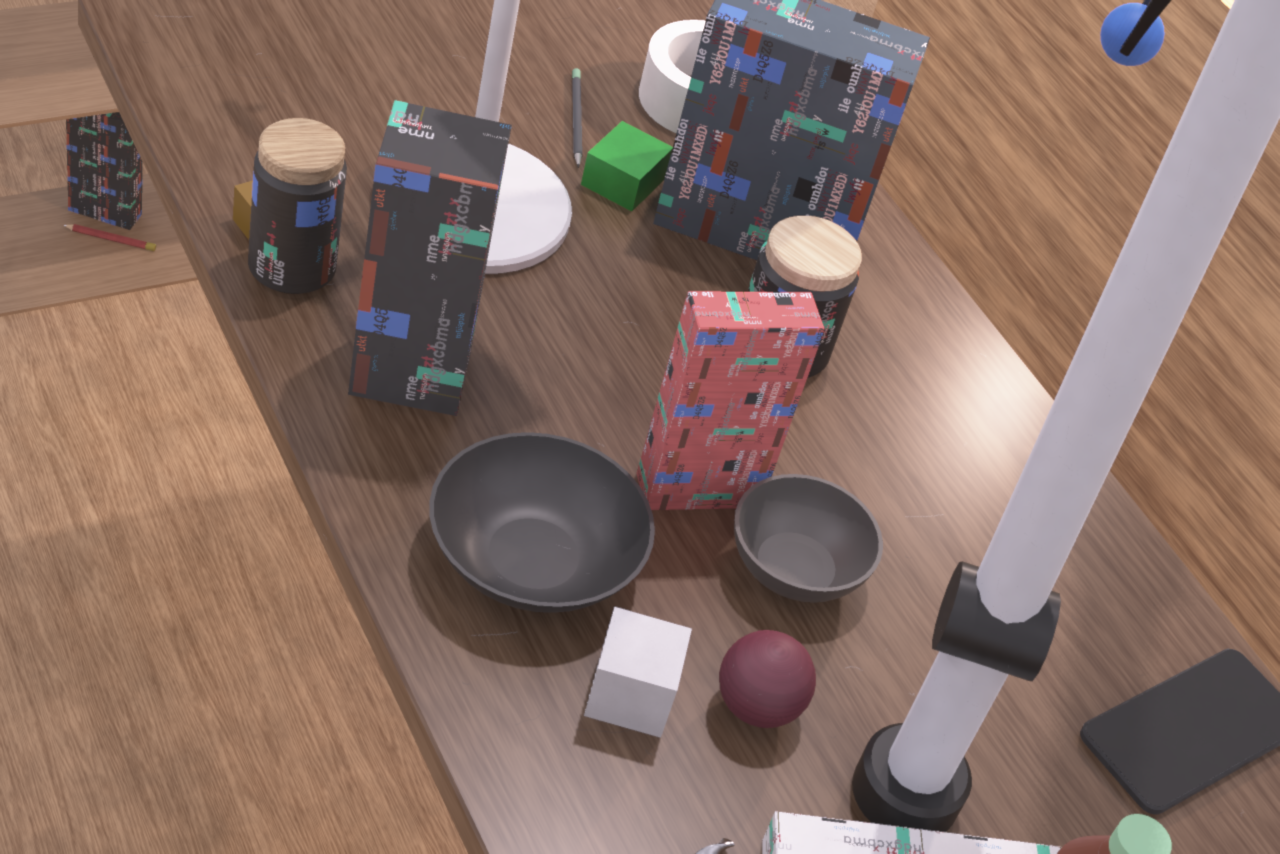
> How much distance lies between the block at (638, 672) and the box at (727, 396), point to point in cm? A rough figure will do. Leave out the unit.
20
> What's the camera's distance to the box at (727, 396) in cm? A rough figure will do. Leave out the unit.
129
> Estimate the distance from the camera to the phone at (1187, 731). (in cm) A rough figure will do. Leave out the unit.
131
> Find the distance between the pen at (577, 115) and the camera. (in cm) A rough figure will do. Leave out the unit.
165
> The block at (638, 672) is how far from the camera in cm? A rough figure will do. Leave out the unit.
120
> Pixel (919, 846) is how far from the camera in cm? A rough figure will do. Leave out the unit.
117
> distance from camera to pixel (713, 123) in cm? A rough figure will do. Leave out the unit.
150
